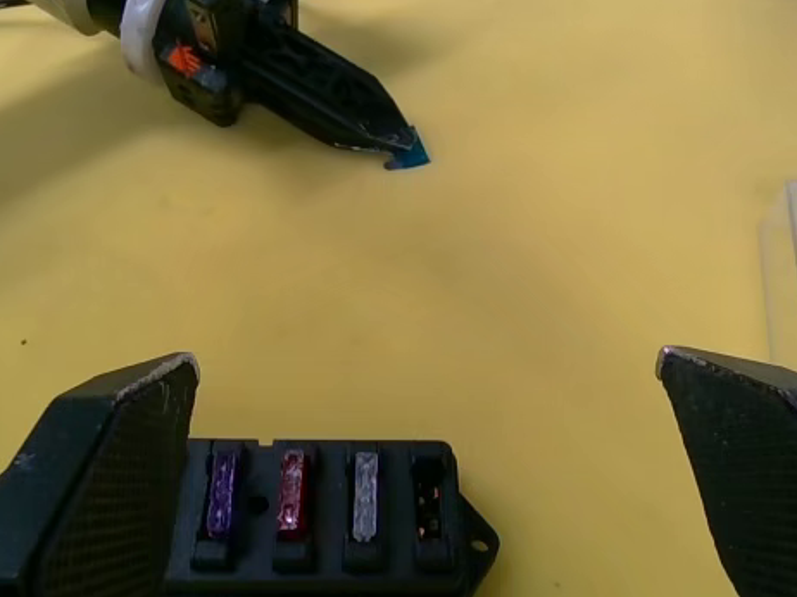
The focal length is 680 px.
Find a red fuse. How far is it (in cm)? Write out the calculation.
Location: (294, 463)
Opposite edges: (293, 451), (293, 539)
Apparent size = 539 − 451 = 88 px
True size ≈ 2.0 cm
Depth = focal length × true size ÷ apparent size = 680 × 2.0 ÷ 88 = 15.5 cm
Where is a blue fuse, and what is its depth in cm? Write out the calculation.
Location: (225, 459)
Opposite edges: (216, 538), (228, 451)
Apparent size = √((228 − 216)² + (538 − 451)²) = 88 px
True size ≈ 2.0 cm
Depth = focal length × true size ÷ apparent size = 680 × 2.0 ÷ 88 = 15.5 cm
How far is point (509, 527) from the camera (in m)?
0.175
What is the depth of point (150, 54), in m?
0.267
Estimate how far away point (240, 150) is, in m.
0.275
